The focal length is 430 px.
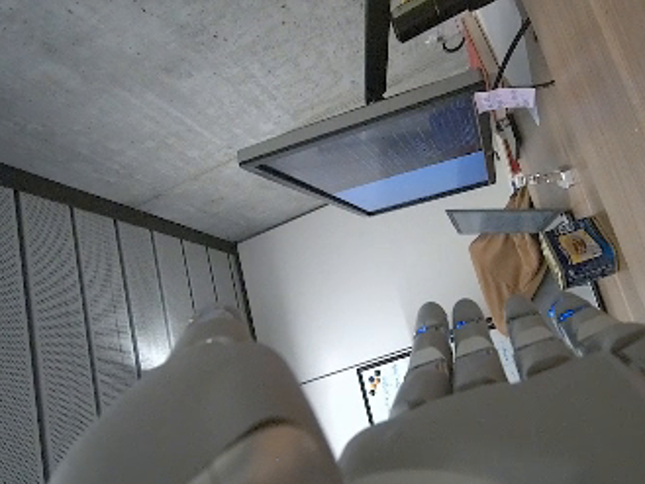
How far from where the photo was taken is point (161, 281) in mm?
2093

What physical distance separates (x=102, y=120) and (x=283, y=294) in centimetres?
125.6

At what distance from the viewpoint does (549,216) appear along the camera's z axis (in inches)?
32.21

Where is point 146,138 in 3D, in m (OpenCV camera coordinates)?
(-0.626, -0.339, 1.706)

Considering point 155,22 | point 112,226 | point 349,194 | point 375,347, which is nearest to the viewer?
point 349,194

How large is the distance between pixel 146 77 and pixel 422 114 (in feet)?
3.640

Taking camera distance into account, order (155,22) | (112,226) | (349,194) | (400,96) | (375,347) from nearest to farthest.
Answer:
1. (400,96)
2. (349,194)
3. (155,22)
4. (112,226)
5. (375,347)

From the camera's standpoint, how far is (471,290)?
2.144 m

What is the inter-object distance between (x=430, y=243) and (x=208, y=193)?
1127mm

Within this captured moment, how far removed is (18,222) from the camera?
1.636 m

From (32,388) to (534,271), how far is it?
1784mm

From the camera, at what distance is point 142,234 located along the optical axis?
211.4 cm

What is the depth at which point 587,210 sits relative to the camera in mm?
660

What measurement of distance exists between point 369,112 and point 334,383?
1.902m

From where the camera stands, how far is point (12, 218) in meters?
1.625

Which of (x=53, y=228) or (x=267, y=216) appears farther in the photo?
(x=267, y=216)

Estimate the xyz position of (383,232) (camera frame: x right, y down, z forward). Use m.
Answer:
(0.346, -0.044, 2.375)

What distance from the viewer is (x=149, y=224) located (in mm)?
2175

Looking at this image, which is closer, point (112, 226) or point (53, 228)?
point (53, 228)

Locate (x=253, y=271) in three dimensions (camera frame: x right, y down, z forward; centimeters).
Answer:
(-38.7, 16.9, 262.5)

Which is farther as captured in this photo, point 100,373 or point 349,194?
point 100,373

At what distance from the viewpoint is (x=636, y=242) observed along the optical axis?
15.34 inches

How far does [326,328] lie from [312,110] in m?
1.123
